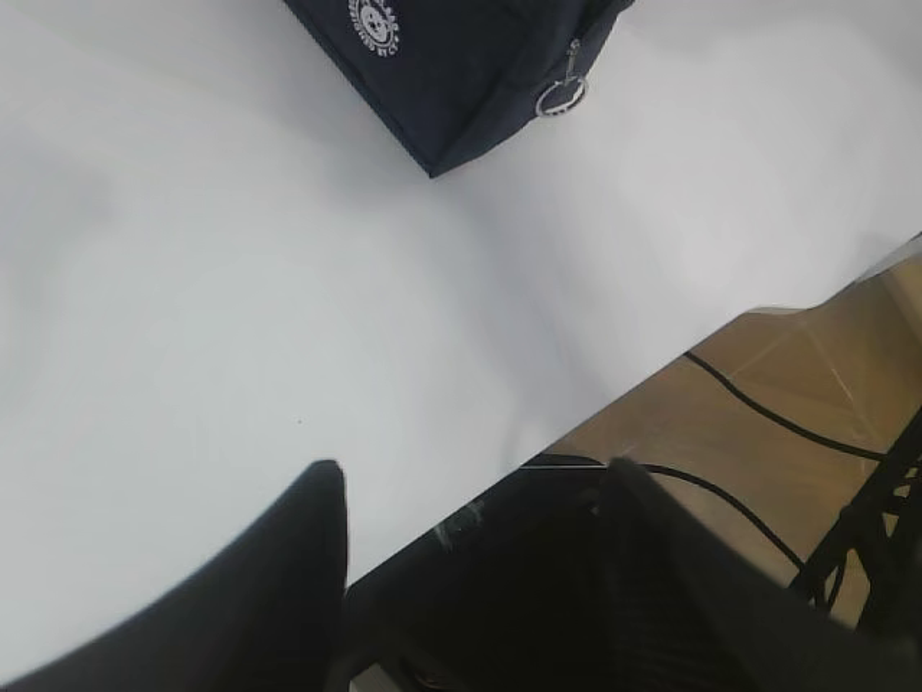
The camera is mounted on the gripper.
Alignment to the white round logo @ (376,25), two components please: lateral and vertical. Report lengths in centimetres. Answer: Left by 4.6 centimetres, then up by 8.4 centimetres
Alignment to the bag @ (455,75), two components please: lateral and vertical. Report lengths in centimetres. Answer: Left by 0.7 centimetres, then up by 6.1 centimetres
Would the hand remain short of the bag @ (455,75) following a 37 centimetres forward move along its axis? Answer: Nope
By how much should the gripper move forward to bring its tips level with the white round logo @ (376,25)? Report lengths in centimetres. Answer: 28.2 centimetres
